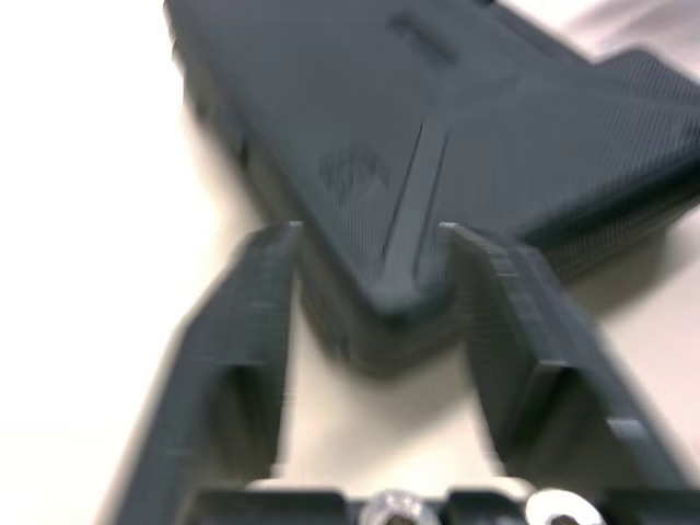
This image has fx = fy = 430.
I need to know which of the surface at <454, 188> and the surface at <515, 392> is farther from the camera.
The surface at <454, 188> is more distant.
I need to know which of the surface at <625, 214> and the surface at <307, 32> is farther from the camera.
The surface at <307, 32> is more distant.
I need to know which of the surface at <354, 84> and the surface at <532, 194> is farther from the camera.
The surface at <354, 84> is more distant.
What distance is the surface at <398, 478> from the camera at?
15 cm or so.
how far between the surface at <625, 214> and the surface at <532, 194>
That's roughly 4 cm.
If I drew a straight line from the surface at <354, 84> to the surface at <307, 32>, how long would it be?
The distance is about 5 cm.
